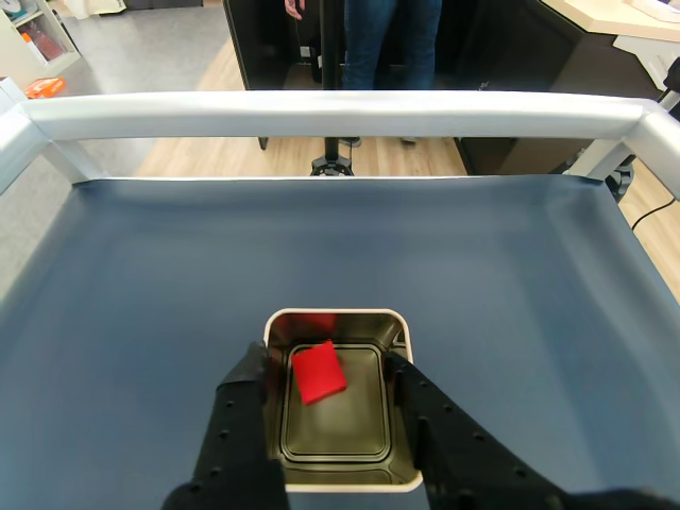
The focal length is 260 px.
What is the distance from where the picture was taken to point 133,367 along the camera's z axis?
8.55 inches

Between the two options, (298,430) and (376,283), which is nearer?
(298,430)

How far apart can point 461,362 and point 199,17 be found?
3307 mm

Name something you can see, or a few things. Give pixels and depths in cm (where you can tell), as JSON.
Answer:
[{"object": "red cube", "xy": [319, 373], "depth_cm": 18.5}, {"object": "container", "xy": [342, 485]}]

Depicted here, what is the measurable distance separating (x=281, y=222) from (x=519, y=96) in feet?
0.879

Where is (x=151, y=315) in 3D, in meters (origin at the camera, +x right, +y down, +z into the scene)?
(-0.165, 0.055, 0.238)

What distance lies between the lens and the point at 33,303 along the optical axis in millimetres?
239

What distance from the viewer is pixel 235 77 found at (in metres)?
1.847

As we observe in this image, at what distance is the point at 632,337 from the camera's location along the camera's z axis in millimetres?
231

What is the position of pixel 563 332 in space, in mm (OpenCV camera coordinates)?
(209, 70, 235)

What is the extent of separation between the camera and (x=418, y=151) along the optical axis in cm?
129.0

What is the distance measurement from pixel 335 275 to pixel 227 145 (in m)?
1.325

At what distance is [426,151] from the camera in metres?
1.290

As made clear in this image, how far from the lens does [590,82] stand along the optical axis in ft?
2.673

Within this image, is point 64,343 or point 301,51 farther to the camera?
point 301,51

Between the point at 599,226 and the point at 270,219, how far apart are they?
364 mm

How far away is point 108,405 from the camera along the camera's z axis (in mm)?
204

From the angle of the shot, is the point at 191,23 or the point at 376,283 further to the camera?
the point at 191,23
